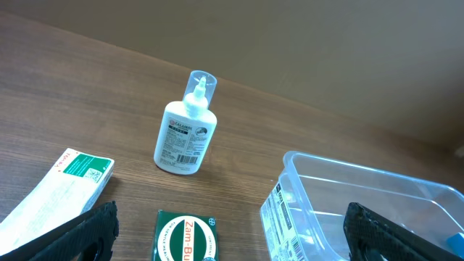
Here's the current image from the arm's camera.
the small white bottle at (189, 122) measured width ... 0.061 metres
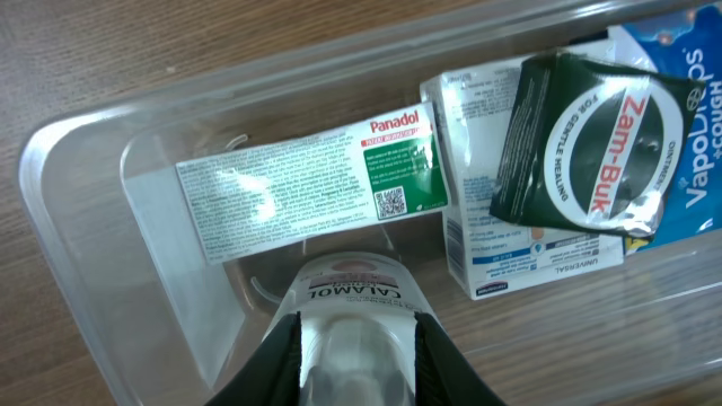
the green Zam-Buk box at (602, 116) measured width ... 0.067 metres
